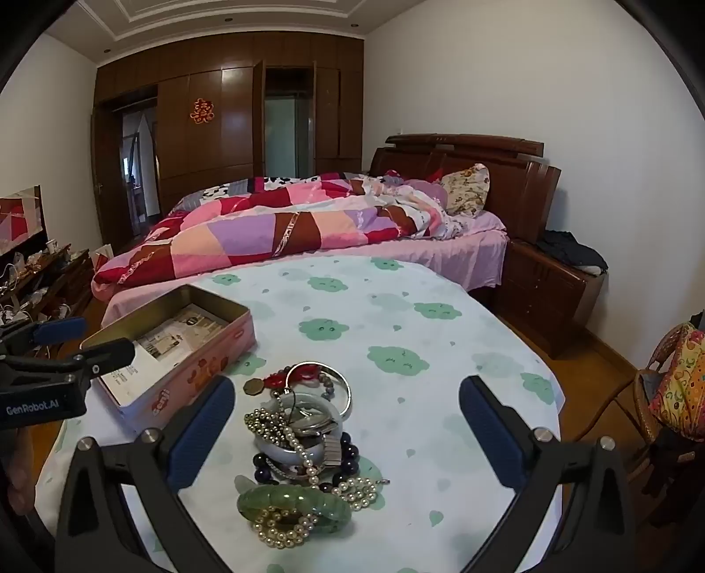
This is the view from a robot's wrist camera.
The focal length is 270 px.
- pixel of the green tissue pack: can't see any green tissue pack
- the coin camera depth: 262 mm
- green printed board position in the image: not in this picture
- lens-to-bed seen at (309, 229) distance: 1004 mm
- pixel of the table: (441, 353)
